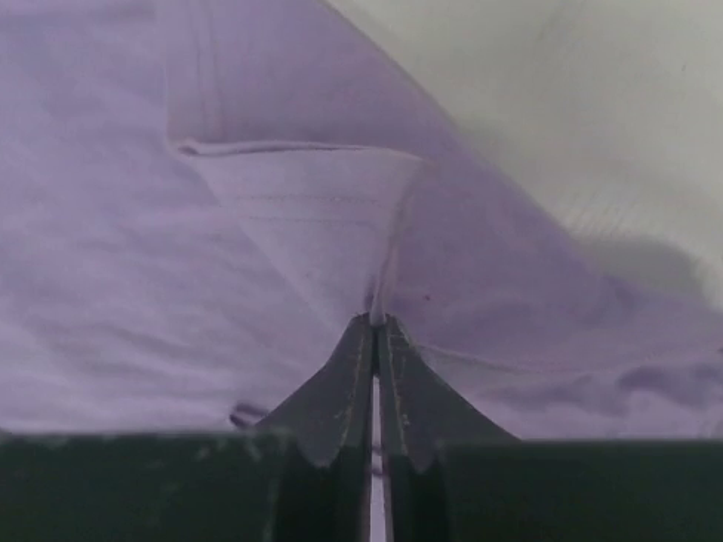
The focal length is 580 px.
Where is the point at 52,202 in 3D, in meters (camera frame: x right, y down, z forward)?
(-0.146, -0.033, 0.277)

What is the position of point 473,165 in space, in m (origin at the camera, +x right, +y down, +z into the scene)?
(0.044, -0.042, 0.228)

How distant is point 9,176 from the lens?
279 mm

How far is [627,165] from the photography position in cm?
21.7

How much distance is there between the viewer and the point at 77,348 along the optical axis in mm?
288

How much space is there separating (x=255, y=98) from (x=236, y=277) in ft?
0.259

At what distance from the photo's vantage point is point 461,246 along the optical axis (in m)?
0.234

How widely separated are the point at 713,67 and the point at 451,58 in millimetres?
96

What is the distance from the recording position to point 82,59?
0.851 ft

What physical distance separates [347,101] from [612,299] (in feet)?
0.434

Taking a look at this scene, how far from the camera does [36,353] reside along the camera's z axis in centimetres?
29.3

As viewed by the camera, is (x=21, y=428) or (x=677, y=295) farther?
(x=21, y=428)

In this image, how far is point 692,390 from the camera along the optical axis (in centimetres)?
22.2

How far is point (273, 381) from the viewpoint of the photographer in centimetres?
26.8

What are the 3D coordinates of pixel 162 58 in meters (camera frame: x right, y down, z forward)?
(-0.086, -0.092, 0.251)

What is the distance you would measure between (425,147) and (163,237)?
0.127m

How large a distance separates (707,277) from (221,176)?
0.198 metres

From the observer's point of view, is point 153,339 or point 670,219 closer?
point 670,219

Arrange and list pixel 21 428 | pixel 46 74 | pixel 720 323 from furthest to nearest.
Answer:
pixel 21 428 > pixel 46 74 > pixel 720 323

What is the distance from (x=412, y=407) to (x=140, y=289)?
0.718 feet

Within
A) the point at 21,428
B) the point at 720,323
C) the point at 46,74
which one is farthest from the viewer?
the point at 21,428

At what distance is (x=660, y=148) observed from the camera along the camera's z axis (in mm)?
214

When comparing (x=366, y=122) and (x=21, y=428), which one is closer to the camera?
(x=366, y=122)
